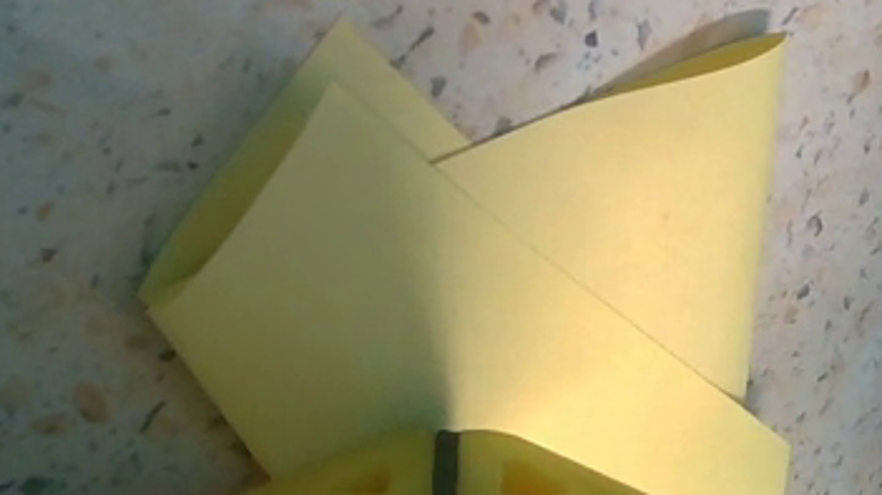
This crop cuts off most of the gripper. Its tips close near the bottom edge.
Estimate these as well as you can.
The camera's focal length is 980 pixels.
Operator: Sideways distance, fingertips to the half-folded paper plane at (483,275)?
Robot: Right: 0.3 centimeters.
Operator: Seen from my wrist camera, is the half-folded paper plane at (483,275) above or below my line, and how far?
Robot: Up: 2.1 centimeters.
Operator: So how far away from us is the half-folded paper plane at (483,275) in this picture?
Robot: Roughly 8.8 centimeters.
